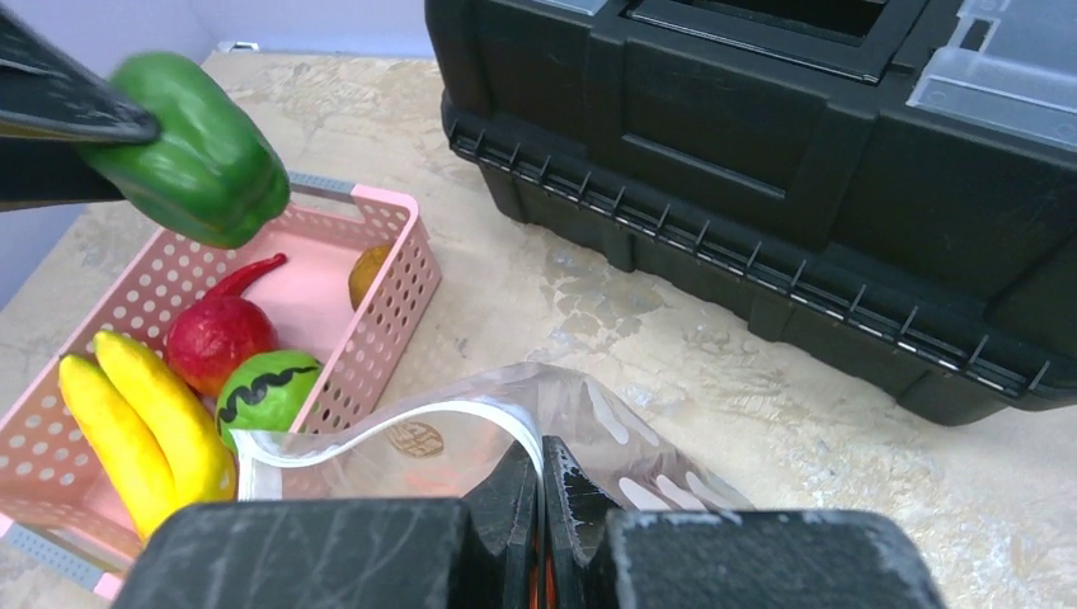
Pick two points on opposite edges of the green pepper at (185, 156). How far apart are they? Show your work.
Real span ≈ 6.3 cm
Opposite edges: (139, 208), (234, 102)
Span in pixels = sqrt((234 - 139)^2 + (208 - 102)^2) = 142 px
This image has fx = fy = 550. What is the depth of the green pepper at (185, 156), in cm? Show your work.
Distance = focal length * real span / span in pixels = 550 * 6.3 / 142 = 24.4 cm
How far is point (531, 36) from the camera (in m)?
0.30
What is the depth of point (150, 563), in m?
0.03
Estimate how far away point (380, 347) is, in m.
0.40
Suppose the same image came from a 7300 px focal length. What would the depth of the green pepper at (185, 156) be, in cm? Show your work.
Distance = focal length * real span / span in pixels = 7300 * 6.3 / 142 = 323.9 cm
